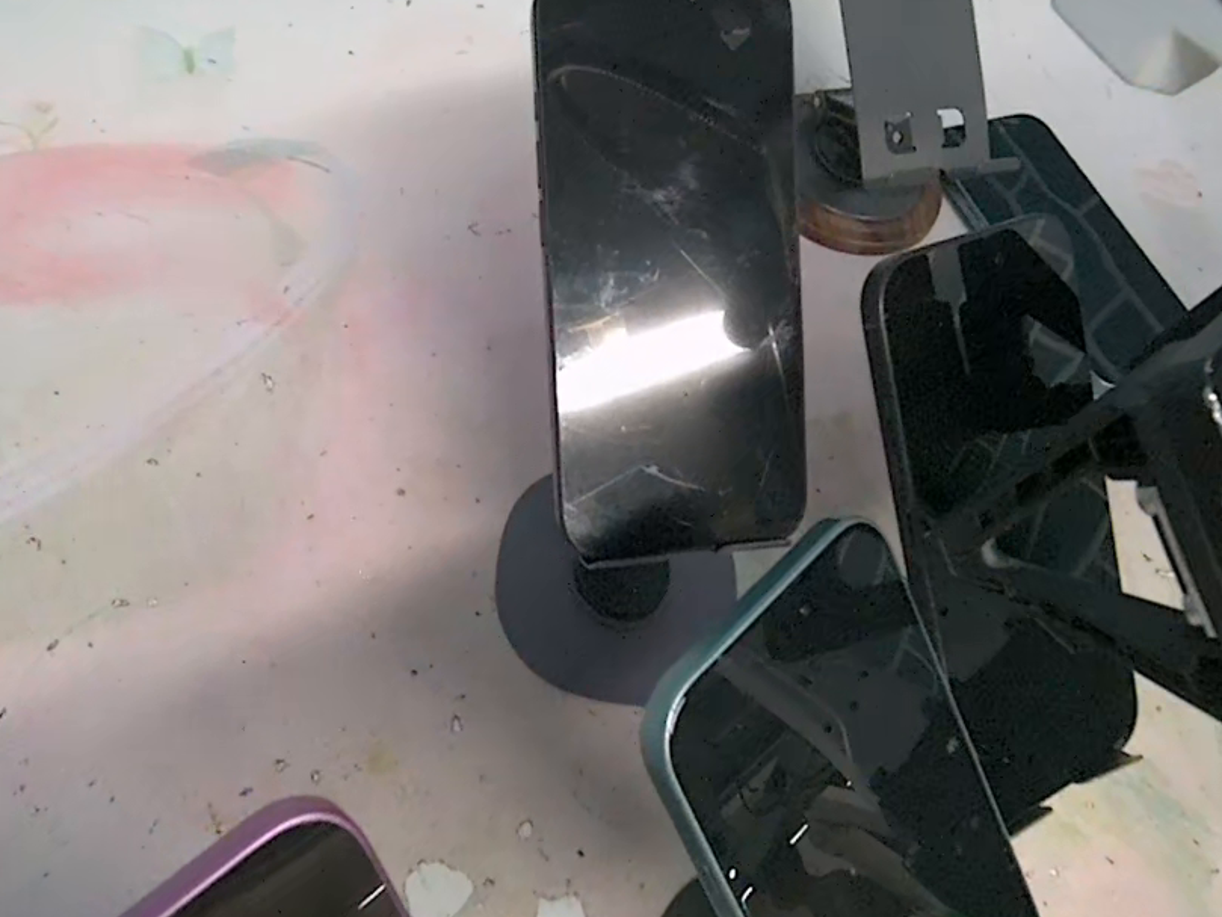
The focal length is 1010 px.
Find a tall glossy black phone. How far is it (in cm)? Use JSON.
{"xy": [665, 46], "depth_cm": 27.2}
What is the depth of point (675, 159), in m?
0.27
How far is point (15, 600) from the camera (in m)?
0.31
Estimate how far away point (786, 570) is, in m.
0.20
